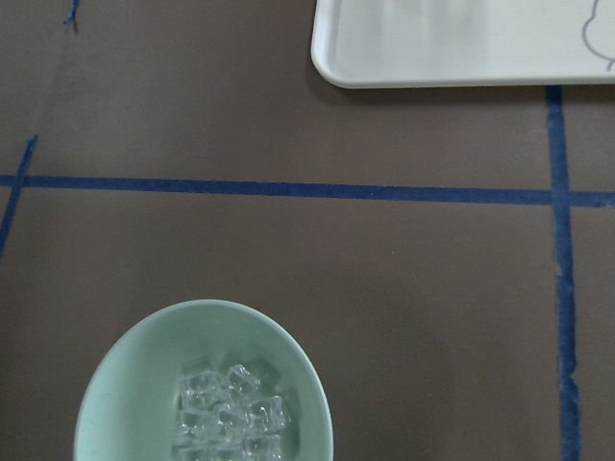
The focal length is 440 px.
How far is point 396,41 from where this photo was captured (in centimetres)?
32.6

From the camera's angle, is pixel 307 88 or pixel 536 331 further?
pixel 307 88

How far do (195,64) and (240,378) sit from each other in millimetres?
250

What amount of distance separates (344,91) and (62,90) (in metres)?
0.249

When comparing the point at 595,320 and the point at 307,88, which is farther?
the point at 307,88

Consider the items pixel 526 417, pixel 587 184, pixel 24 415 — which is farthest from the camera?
pixel 24 415

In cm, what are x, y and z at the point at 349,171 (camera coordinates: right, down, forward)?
(2.8, -4.0, 30.8)

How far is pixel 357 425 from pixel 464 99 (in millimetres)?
223

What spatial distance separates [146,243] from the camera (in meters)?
0.323

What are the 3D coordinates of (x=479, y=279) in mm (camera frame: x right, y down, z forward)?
(103, 30, 267)

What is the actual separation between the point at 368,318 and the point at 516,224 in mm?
107

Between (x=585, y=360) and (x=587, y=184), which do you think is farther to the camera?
(x=587, y=184)

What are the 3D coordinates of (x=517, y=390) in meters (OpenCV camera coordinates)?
(0.116, 0.090, 0.246)

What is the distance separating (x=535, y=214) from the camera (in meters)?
0.271

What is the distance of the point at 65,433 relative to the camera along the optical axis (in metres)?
0.294

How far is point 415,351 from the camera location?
0.263 meters

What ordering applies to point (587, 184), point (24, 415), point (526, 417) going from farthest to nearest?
point (24, 415) > point (587, 184) > point (526, 417)

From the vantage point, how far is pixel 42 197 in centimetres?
35.7

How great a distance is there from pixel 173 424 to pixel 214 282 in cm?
9.1

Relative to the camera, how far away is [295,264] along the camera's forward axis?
11.59 inches

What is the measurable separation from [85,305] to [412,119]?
26.8 centimetres

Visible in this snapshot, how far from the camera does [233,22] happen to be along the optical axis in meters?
0.368

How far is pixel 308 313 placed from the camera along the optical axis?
0.283 m
